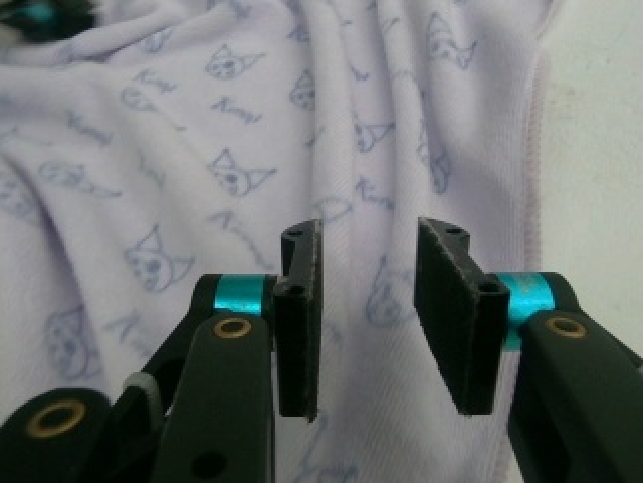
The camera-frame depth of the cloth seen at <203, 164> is 7.3 in.
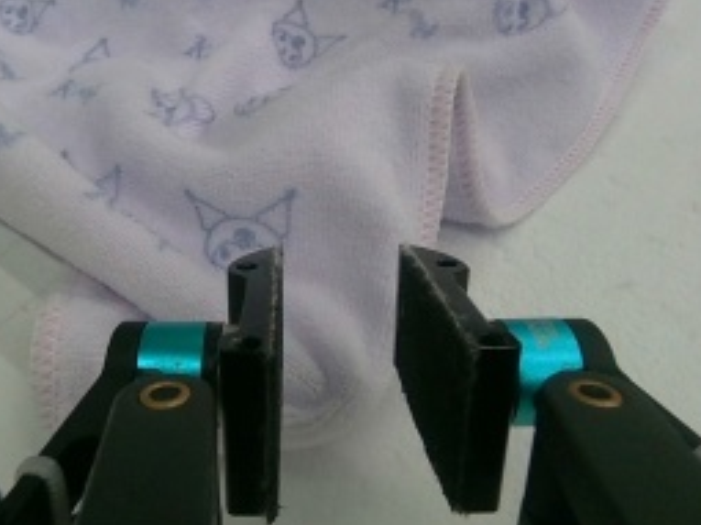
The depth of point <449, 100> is 5.5 in.
